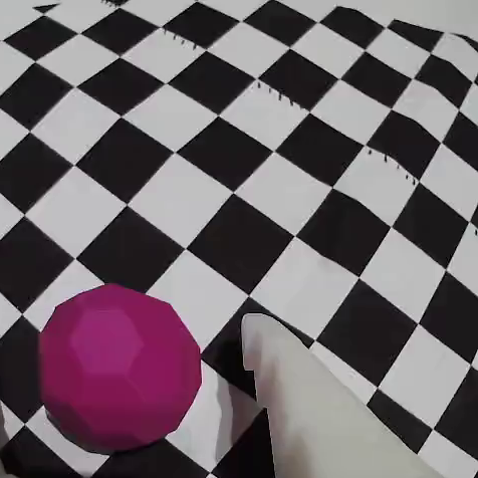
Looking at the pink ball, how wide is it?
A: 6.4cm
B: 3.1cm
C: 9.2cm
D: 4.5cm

B

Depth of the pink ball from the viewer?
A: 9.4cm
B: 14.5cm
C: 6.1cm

A

